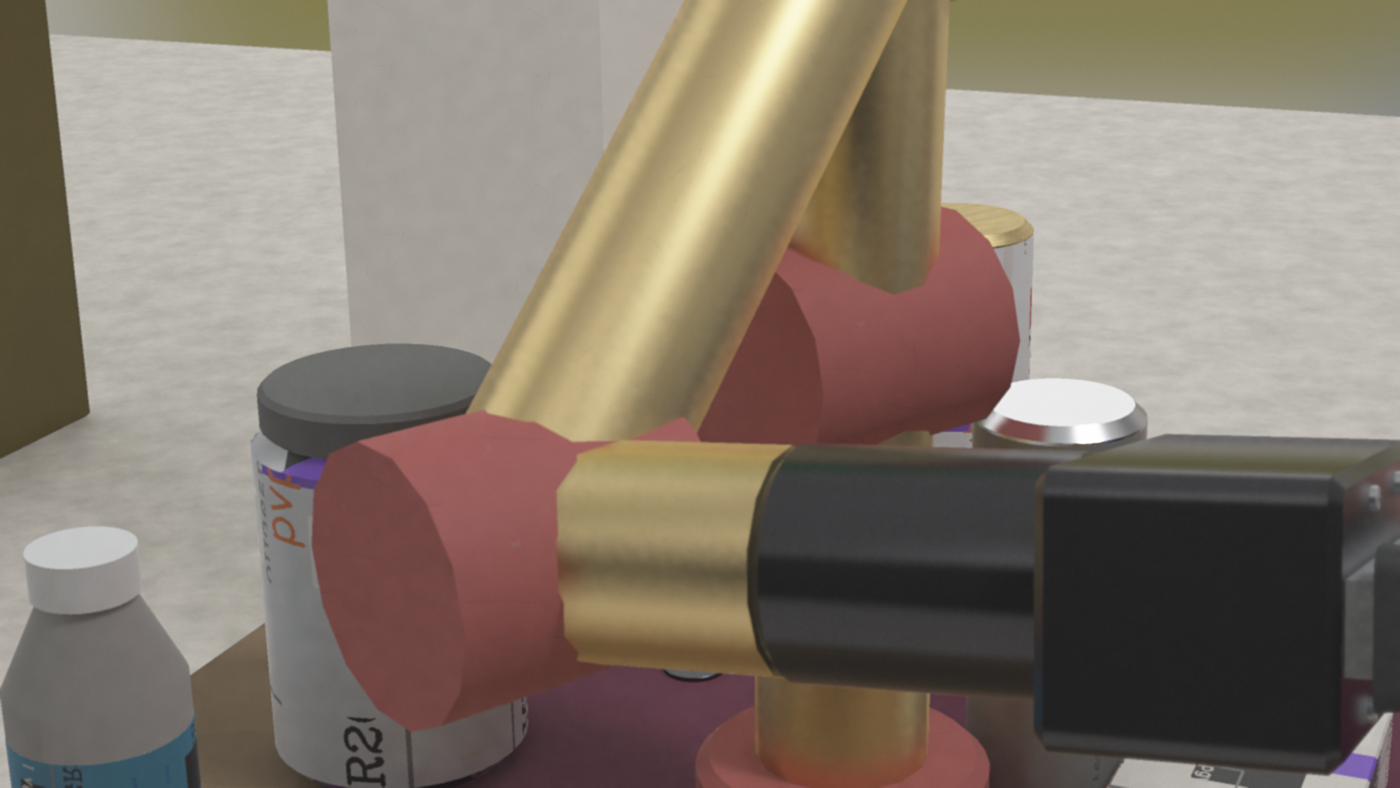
[request] From this vantage point, how far off is the surface at (164, 786)?
[A] 44.7 in
[B] 24.5 in
[reply] B
[request] What distance is the bottle at (95, 674) from the camera at?
[A] 36.8 in
[B] 23.9 in
[reply] B
[request] what depth is the surface at (1325, 668) at
[A] 35.7 in
[B] 11.0 in
[C] 24.1 in
[D] 16.3 in
[reply] D
[request] how far between the surface at (301, 519) and the bottle at (95, 674)
[A] 4.7 in
[B] 1.8 in
[C] 2.9 in
[D] 1.1 in
[reply] A
